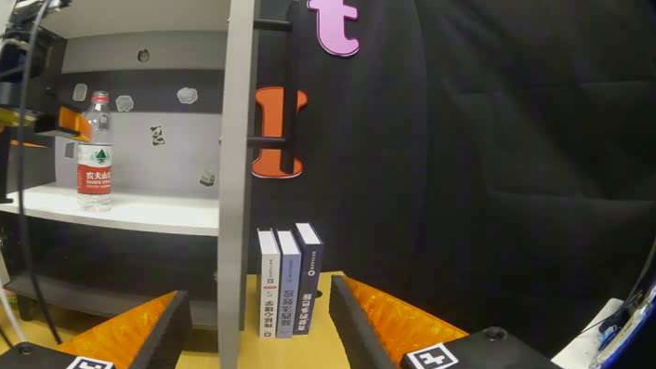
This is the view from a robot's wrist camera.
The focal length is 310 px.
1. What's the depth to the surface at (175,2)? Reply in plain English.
It's 0.426 m away.
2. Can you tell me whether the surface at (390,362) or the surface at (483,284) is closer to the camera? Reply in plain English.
The surface at (390,362) is closer to the camera.
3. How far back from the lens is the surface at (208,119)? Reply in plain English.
Somewhere near 0.698 m.
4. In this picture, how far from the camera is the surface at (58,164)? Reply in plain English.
Looks like 0.556 m.
